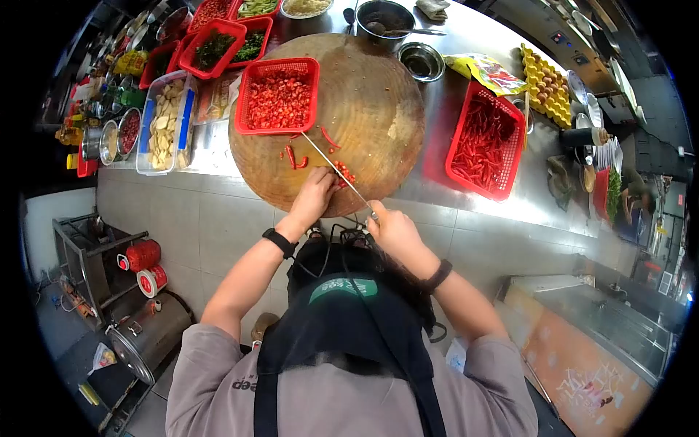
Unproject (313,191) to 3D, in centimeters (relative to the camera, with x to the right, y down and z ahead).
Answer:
(-9.2, -5.1, 41.6)

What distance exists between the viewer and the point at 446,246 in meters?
1.556

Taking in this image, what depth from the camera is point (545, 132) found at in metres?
0.626

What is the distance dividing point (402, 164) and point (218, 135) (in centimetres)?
51.6

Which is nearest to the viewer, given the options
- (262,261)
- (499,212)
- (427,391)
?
(427,391)

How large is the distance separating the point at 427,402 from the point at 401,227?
28.7cm

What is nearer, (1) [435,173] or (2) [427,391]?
(2) [427,391]

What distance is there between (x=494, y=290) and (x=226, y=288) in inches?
80.55

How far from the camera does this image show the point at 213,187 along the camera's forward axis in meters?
1.268

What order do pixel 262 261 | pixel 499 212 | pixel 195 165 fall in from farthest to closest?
pixel 499 212
pixel 195 165
pixel 262 261

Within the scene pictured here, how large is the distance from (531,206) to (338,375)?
0.836 m

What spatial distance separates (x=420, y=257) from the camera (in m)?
0.379

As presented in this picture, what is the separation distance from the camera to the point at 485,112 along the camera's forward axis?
51.7cm

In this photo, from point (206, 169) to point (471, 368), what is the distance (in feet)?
2.518

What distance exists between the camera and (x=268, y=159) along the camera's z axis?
18.21 inches

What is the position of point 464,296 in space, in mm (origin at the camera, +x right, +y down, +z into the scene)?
(174, 134, 338)

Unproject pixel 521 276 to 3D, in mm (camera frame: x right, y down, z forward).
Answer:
(1442, 530, 1604)

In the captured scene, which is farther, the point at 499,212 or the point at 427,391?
the point at 499,212

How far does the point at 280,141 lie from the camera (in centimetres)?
46.3

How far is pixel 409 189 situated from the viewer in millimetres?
603

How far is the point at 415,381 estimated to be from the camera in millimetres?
190

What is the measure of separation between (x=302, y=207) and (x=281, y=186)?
0.327 ft

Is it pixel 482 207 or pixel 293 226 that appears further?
pixel 482 207
